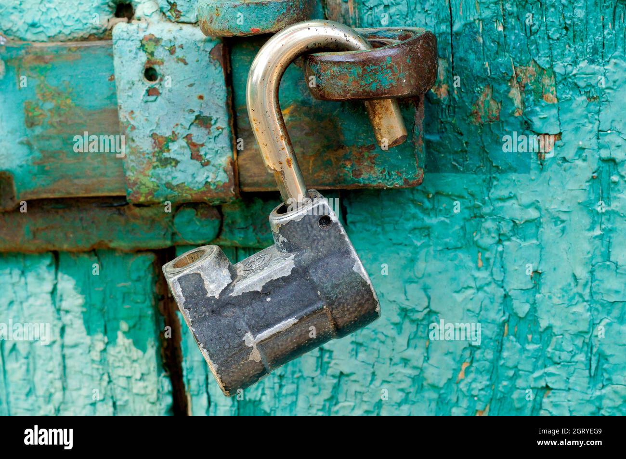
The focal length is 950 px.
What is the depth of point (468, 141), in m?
0.344
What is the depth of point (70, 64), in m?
0.343
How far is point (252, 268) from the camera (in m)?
0.325
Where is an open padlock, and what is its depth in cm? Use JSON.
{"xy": [298, 256], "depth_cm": 31.8}
